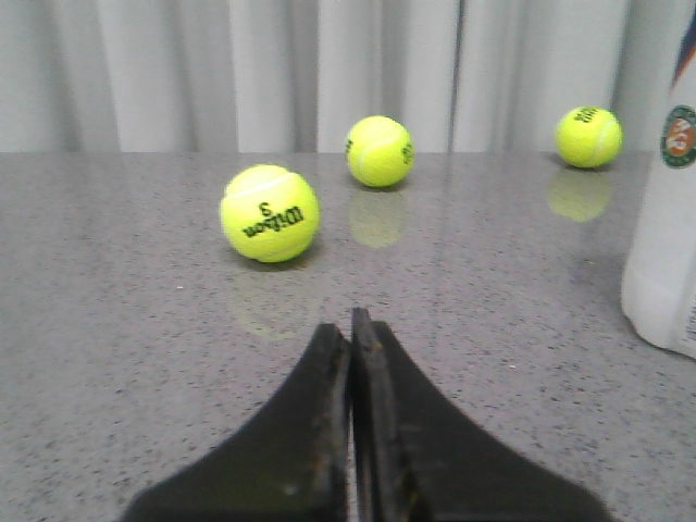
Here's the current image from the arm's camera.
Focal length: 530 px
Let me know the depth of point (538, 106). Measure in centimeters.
67.5 centimeters

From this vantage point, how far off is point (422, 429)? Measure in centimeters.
7.5 centimeters

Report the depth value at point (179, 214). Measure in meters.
0.494 meters

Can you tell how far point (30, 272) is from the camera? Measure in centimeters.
39.6 centimeters

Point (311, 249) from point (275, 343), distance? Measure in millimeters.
124 millimeters

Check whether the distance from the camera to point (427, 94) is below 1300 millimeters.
yes

